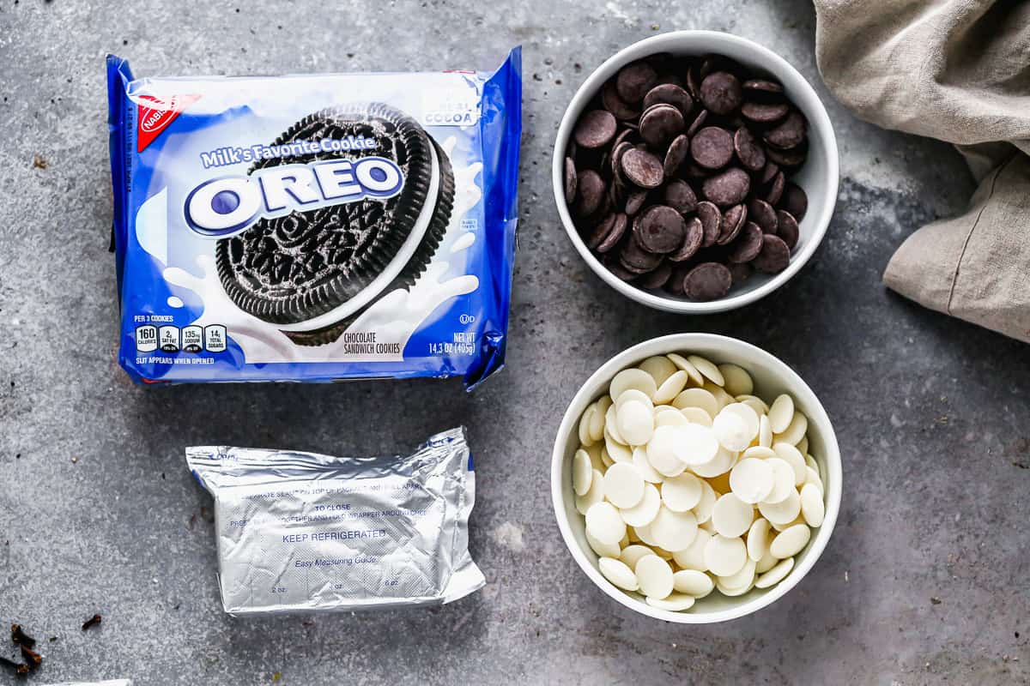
Question: What is the direct line distance between the white bowl at pixel (767, 391) and the bowl of dark chocolate wafer at pixel (696, 171) in mm? Answer in JSON.
Answer: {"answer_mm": 115}

Question: Give me the direct distance from the spot at pixel (354, 310) to the spot at pixel (658, 457). (Unit: mm) Answer in JSON.
Answer: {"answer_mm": 162}

Question: Report the depth value at the bowl of white chocolate wafer at pixel (695, 478). (Unit: mm) Answer in JSON.
Answer: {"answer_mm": 628}

Question: Say how far the blue cookie package at pixel (314, 225) is from the bowl of white chocolate wafer at pixel (695, 478). (Unit: mm) Answer in JSON.
Answer: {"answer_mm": 220}

Question: Give me the depth of the white bowl at pixel (767, 391). (Unit: mm) Answer in JSON.
Answer: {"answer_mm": 650}

Question: Give the depth of the silver foil wrapper at pixel (341, 526) relative to the camera. (Unit: mm) Answer in JSON.
Answer: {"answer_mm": 662}

Question: I want to know how far the spot at pixel (354, 310) is from the camera. (Unit: mm) Answer in JSON.
Answer: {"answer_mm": 635}

